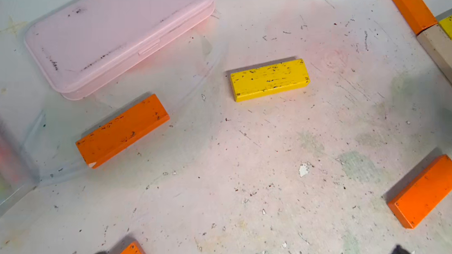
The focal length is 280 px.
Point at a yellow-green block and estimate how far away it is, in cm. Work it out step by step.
Location: (259, 82)
Opposite edges: (233, 88), (307, 71)
Size in the image = √((307 − 233)² + (88 − 71)²) = 76 px
Physical size ≈ 8.8 cm
Depth = focal length × physical size / size in the image = 280 × 8.8 / 76 = 32.4 cm
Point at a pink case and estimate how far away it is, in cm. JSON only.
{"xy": [106, 31], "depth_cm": 30.2}
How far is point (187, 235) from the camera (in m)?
0.27
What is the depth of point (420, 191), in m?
0.30
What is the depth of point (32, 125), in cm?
29.1
